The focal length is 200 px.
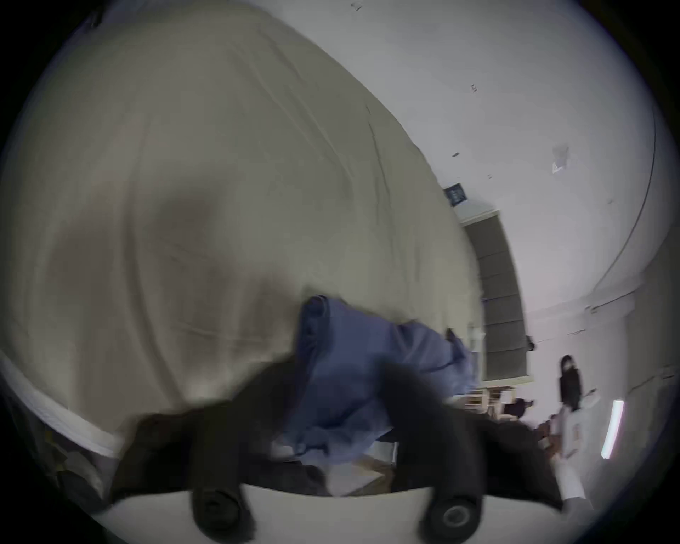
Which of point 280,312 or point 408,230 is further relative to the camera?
point 408,230

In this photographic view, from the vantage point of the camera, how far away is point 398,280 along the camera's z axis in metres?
0.31

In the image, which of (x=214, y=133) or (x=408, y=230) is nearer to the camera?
(x=214, y=133)

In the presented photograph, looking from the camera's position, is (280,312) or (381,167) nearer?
(280,312)

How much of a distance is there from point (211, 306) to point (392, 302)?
0.753 ft

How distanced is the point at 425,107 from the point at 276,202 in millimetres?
1066

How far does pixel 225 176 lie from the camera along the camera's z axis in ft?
0.46

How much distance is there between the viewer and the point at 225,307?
0.403 feet

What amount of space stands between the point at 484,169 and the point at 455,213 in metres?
0.41

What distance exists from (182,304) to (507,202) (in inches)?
70.49

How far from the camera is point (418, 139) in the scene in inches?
35.57

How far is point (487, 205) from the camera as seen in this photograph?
120.0cm

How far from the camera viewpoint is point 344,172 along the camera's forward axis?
26.4 cm

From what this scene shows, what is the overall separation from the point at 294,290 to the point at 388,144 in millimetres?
512

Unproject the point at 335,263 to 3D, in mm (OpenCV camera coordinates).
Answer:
(-5, -10, 211)

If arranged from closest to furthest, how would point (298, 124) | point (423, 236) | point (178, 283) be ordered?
point (178, 283) → point (298, 124) → point (423, 236)

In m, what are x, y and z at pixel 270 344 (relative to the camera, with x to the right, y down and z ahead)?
(-0.053, 0.054, 0.141)

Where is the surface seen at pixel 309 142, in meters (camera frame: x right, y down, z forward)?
(-0.041, -0.171, 0.225)

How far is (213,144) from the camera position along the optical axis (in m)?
0.13

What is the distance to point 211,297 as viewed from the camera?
11.7 centimetres

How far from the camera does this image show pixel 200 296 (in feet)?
0.37

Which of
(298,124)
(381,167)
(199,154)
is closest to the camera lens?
(199,154)

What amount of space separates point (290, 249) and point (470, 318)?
0.89m
